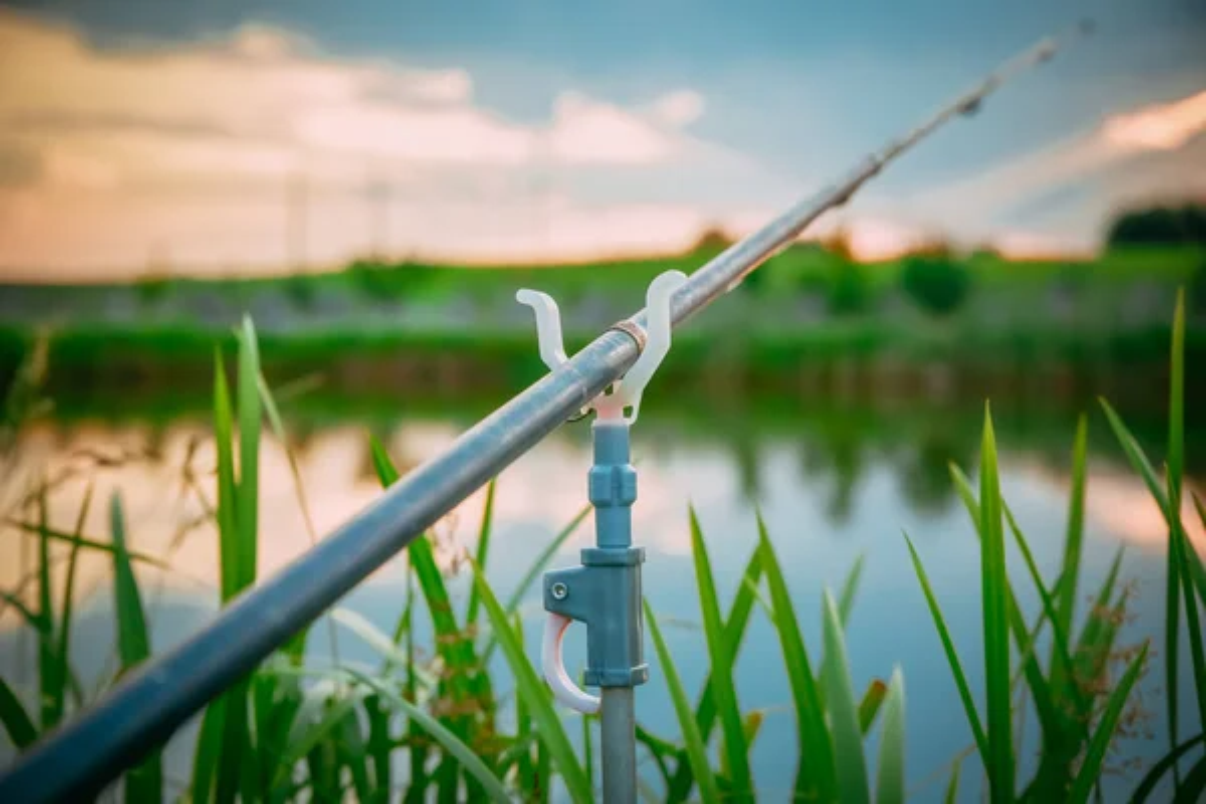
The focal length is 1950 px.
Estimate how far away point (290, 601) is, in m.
0.492
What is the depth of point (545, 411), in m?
0.571
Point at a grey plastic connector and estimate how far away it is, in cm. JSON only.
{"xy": [606, 612], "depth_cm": 64.8}
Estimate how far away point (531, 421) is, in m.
0.564
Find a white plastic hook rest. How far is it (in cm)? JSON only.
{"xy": [652, 340], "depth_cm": 63.8}
